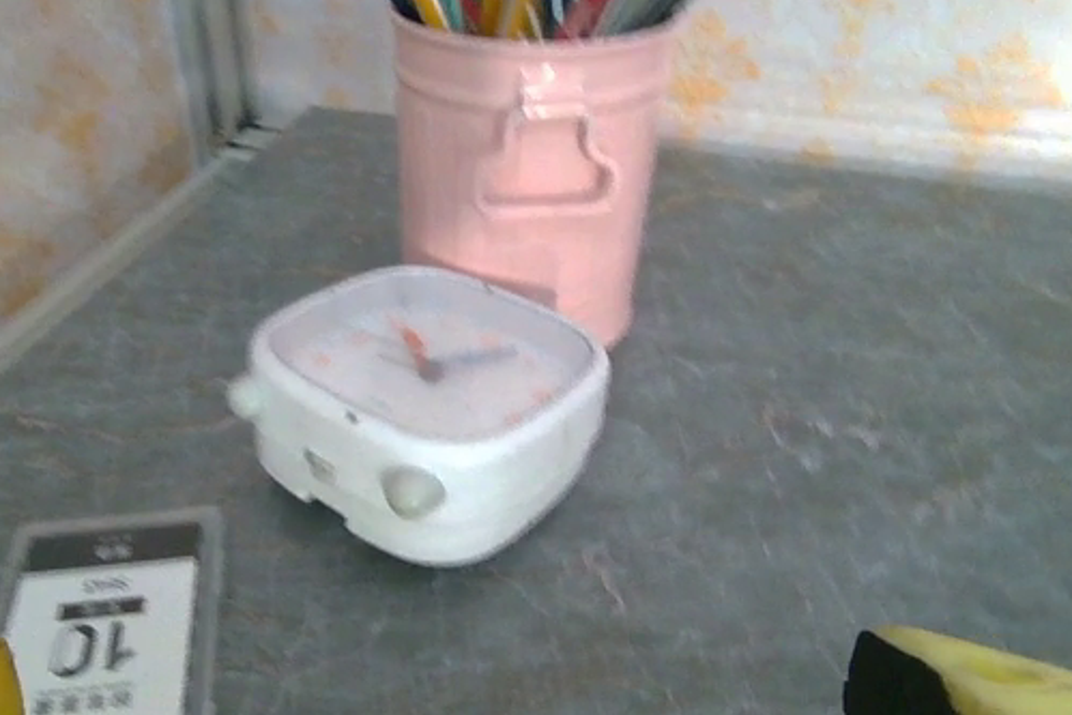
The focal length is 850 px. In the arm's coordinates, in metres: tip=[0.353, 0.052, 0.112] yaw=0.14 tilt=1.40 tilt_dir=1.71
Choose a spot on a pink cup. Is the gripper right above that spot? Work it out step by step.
Pink cup: at (529, 170)
Where the gripper would land: below the image
Offset right in the image ≈ 0.031 m
Offset up in the image ≈ 0.190 m
Image right, in the arm's axes = (cos(yaw), sin(yaw)) = (cos(0.14), sin(0.14)) = (0.990, 0.140)
Image up, in the arm's axes = (-sin(yaw), cos(yaw)) = (-0.140, 0.990)
Move = offset right × image right + offset up × image up = 0.031 × (0.990, 0.140) + 0.190 × (-0.140, 0.990) = (0.004, 0.192) m
New position = tip + move = (0.353, 0.052) + (0.004, 0.192) = (0.357, 0.244) m
Length of the move = √(0.004² + 0.192²) = 0.192 m
Lined up (within 0.02 m)? 0.192 ≥ 0.02, so no
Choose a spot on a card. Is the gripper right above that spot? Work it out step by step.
Card: at (104, 694)
Where the gripper would land: below the image
Offset right in the image ≈ -0.075 m
Offset up in the image ≈ 0.058 m
Image right, in the arm's axes = (cos(yaw), sin(yaw)) = (cos(0.14), sin(0.14)) = (0.990, 0.140)
Image up, in the arm's axes = (-sin(yaw), cos(yaw)) = (-0.140, 0.990)
Move = offset right × image right + offset up × image up = -0.075 × (0.990, 0.140) + 0.058 × (-0.140, 0.990) = (-0.082, 0.047) m
New position = tip + move = (0.353, 0.052) + (-0.082, 0.047) = (0.271, 0.099) m
Length of the move = √((-0.082)² + 0.047²) = 0.095 m
Lined up (within 0.02 m)? 0.095 ≥ 0.02, so no
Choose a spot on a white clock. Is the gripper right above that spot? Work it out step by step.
White clock: at (426, 409)
Where the gripper would land: below the image
Offset right in the image ≈ 0.000 m
Offset up in the image ≈ 0.117 m
Image right, in the arm's axes = (cos(yaw), sin(yaw)) = (cos(0.14), sin(0.14)) = (0.990, 0.140)
Image up, in the arm's axes = (-sin(yaw), cos(yaw)) = (-0.140, 0.990)
Move = offset right × image right + offset up × image up = 0.000 × (0.990, 0.140) + 0.117 × (-0.140, 0.990) = (-0.016, 0.116) m
New position = tip + move = (0.353, 0.052) + (-0.016, 0.116) = (0.337, 0.168) m
Length of the move = √((-0.016)² + 0.116²) = 0.117 m
Lined up (within 0.02 m)? 0.117 ≥ 0.02, so no
